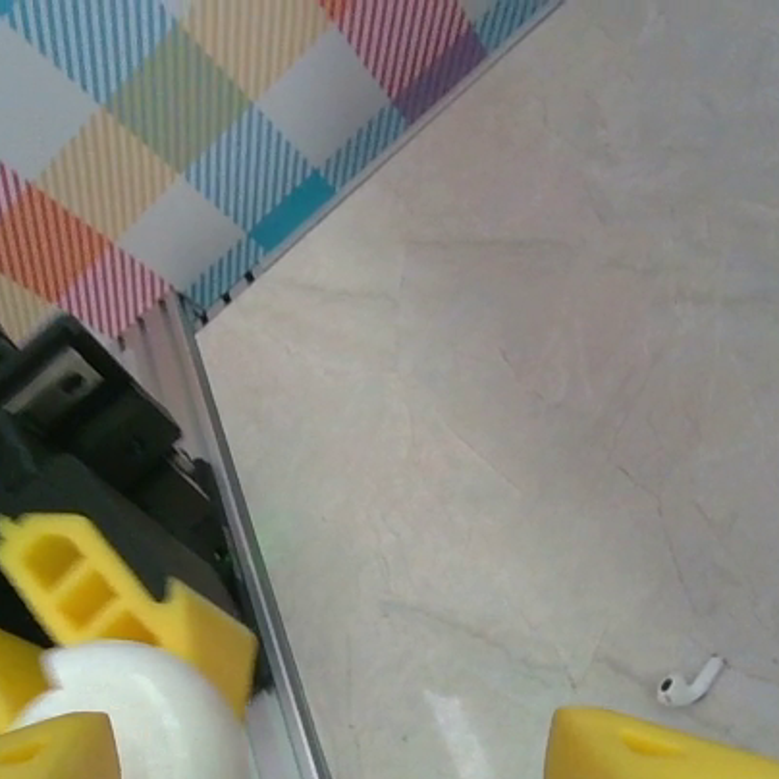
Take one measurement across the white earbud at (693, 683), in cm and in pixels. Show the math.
Actual size ~ 3.0 cm
Edge pixels: (658, 699), (720, 672)
Apparent size = sqrt((720 - 658)**2 + (699 - 672)**2) = 68 px
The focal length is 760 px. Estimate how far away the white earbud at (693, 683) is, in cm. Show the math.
Distance = focal length * actual size / apparent size = 760 * 3.0 / 68 = 33.5 cm
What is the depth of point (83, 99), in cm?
58.0
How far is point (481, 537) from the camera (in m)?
0.432
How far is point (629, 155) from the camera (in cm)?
46.8
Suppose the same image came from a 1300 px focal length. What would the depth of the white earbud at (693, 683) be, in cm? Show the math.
Distance = focal length * actual size / apparent size = 1300 * 3.0 / 68 = 57.4 cm
